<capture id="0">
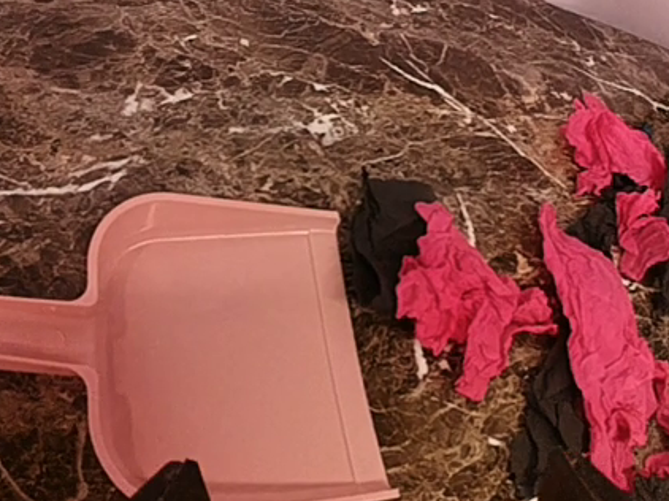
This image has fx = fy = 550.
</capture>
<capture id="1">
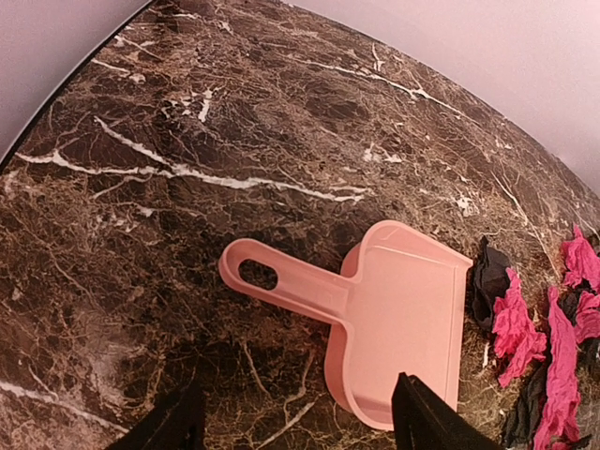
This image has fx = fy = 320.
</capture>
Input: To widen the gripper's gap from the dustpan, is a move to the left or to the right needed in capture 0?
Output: right
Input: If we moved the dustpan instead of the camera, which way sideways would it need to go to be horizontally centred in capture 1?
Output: left
